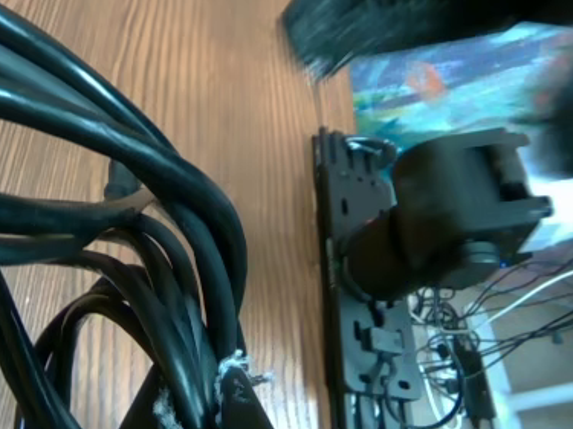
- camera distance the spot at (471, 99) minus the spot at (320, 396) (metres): 0.693
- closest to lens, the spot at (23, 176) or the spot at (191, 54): spot at (23, 176)
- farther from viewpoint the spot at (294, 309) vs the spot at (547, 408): spot at (547, 408)
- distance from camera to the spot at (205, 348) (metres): 0.090
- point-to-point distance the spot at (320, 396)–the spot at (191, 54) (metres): 0.333
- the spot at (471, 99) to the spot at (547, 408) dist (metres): 1.153
